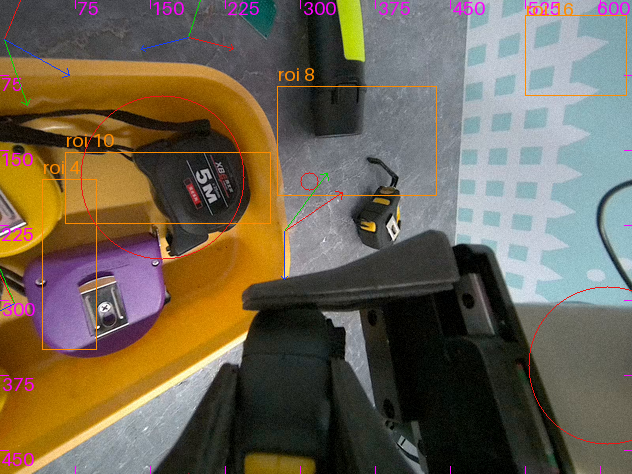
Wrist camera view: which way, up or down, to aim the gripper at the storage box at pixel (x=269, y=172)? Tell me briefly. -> Move the hand up.
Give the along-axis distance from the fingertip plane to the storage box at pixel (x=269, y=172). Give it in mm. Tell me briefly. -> It's 121 mm.
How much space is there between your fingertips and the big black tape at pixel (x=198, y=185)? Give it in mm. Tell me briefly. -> Distance is 125 mm.
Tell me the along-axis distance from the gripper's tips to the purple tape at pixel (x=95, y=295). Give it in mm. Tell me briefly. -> 64 mm.
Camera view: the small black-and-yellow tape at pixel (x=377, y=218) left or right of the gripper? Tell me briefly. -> Right, no doubt.
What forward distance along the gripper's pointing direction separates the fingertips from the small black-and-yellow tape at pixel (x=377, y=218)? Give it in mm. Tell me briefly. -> About 234 mm along the axis.
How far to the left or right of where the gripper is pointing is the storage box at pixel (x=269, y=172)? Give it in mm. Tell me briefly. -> Should be 7 mm left.
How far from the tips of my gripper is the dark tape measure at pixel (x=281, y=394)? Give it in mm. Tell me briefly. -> 24 mm, roughly.
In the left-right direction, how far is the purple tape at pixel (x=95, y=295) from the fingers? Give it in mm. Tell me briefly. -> Something like 110 mm left.
